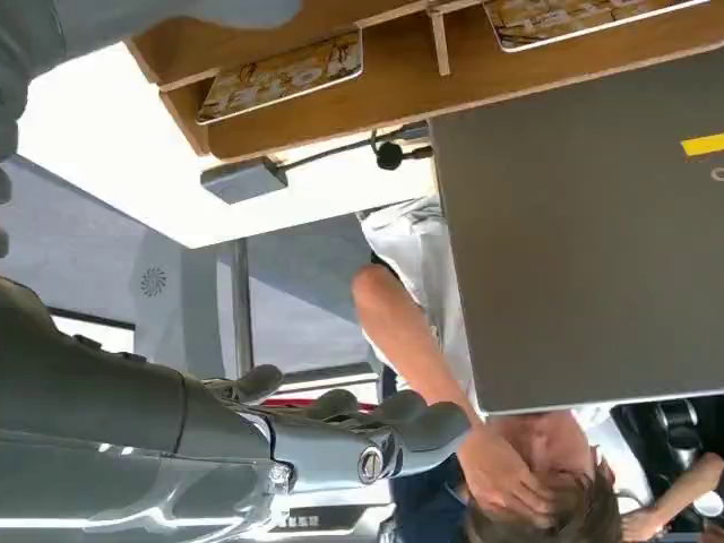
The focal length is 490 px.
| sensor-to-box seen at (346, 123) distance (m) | 0.180 |
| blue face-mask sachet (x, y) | blue face-mask sachet not visible |
